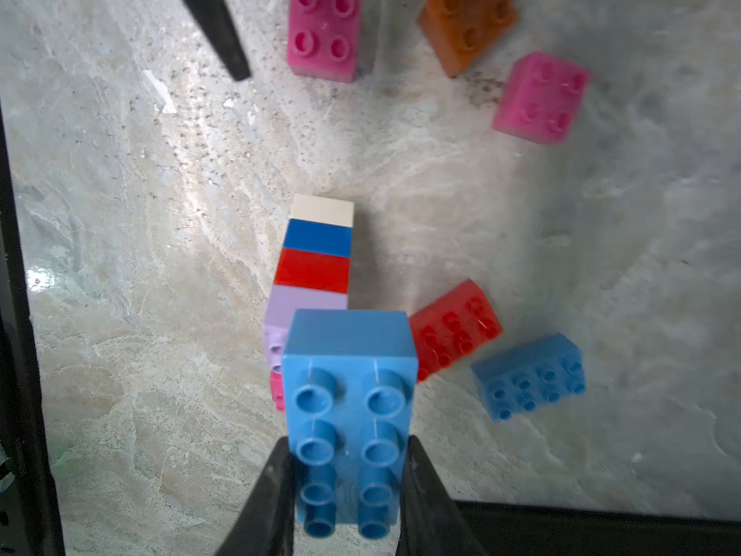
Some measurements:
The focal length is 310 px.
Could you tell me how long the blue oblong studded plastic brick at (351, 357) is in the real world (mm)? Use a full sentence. Measured end to end, the blue oblong studded plastic brick at (351, 357) is approximately 60 mm.
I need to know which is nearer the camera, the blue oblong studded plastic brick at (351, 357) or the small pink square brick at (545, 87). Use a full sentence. Depth-wise, of the blue oblong studded plastic brick at (351, 357) and the small pink square brick at (545, 87), the nearer is the blue oblong studded plastic brick.
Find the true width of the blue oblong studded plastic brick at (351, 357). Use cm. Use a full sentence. The blue oblong studded plastic brick at (351, 357) is roughly 3.1 cm across.
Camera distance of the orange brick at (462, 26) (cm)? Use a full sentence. The orange brick at (462, 26) lies at roughly 13.7 cm from the camera.
